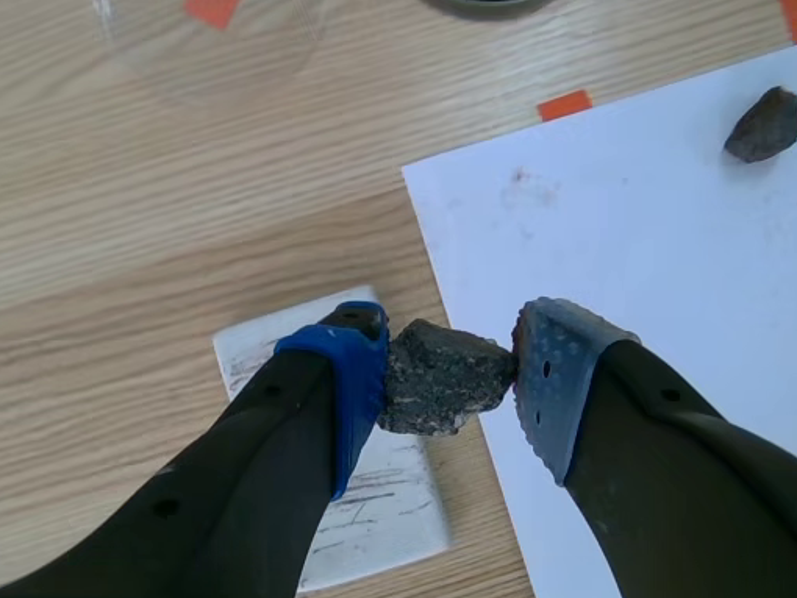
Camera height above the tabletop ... 9.2in
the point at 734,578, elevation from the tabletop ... 6.0in
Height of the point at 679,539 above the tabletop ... 5.6in
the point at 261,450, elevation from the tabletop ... 5.8in
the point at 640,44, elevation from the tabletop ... 0.0in
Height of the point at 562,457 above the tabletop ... 4.3in
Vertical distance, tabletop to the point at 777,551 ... 6.3in
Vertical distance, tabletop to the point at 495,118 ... 0.0in
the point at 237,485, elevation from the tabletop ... 6.1in
